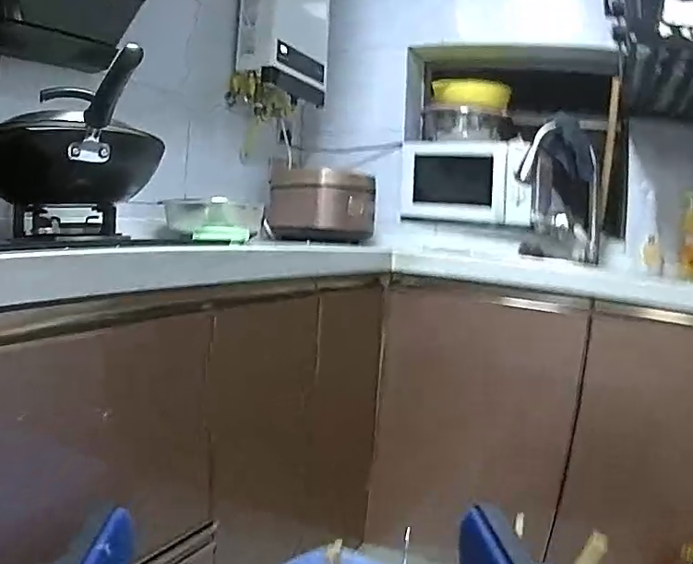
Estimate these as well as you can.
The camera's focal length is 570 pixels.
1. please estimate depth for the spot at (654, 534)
100.2 cm
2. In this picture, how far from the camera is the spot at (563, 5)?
156.2 cm
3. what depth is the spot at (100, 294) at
53.3 cm
